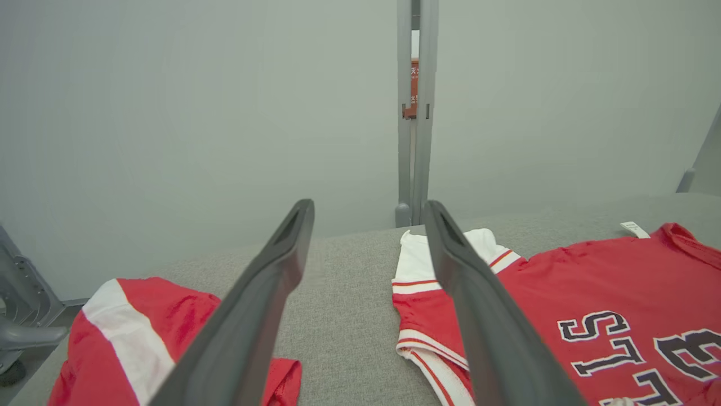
Work out how far the jersey located at [592, 293] is from the camera's viewpoint. Reply in plain English.
The camera is 27.7cm from the jersey located at [592, 293].
What's the depth of the spot at [217, 90] in this frame? Reply in plain English.
Depth: 56.9cm.
Could you estimate how far the spot at [75, 257] is from the camera? Reply in plain English.
67.7cm.
